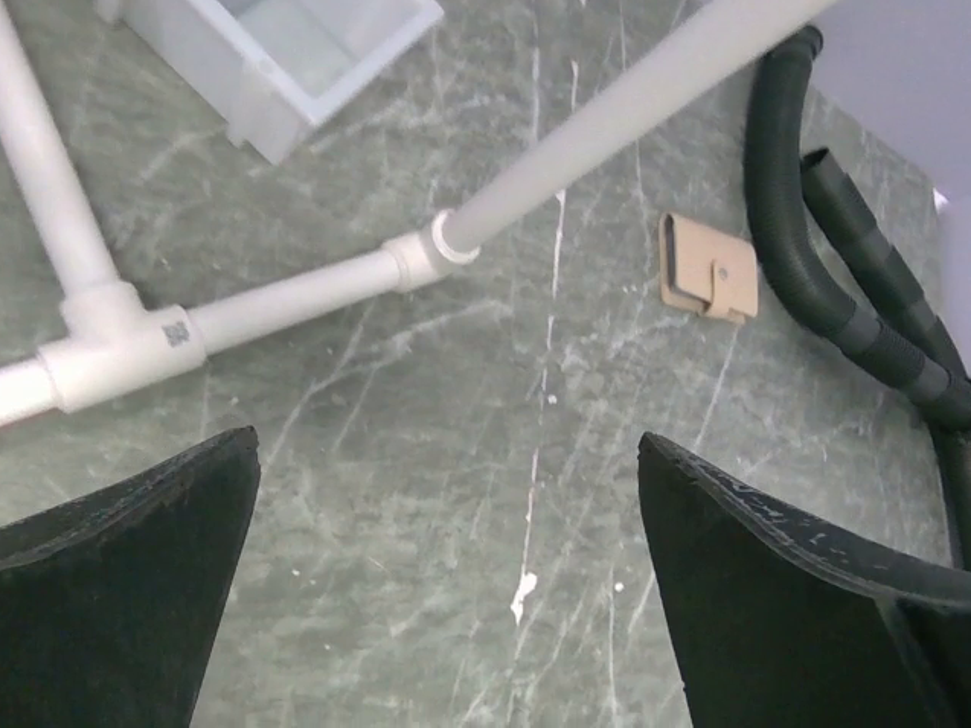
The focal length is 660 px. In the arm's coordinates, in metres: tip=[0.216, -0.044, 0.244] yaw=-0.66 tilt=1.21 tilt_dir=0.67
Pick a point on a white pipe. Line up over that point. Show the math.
White pipe: at (737, 28)
Where the gripper would land: (222, 491)
Gap right in the picture ≈ 0.092 m
Gap up in the picture ≈ 0.141 m
Picture right, in the arm's axes = (cos(yaw), sin(yaw)) = (cos(-0.66), sin(-0.66)) = (0.790, -0.613)
Picture up, in the arm's axes = (-sin(yaw), cos(yaw)) = (0.613, 0.790)
Move = gap right * picture right + gap up * picture up = 0.092 * (0.790, -0.613) + 0.141 * (0.613, 0.790) = (0.159, 0.055) m
New position = tip + move = (0.216, -0.044) + (0.159, 0.055) = (0.375, 0.011) m
Length of the move = sqrt(0.159^2 + 0.055^2) = 0.168 m
Lined up already (within 0.02 m)? 0.168 >= 0.02, so no
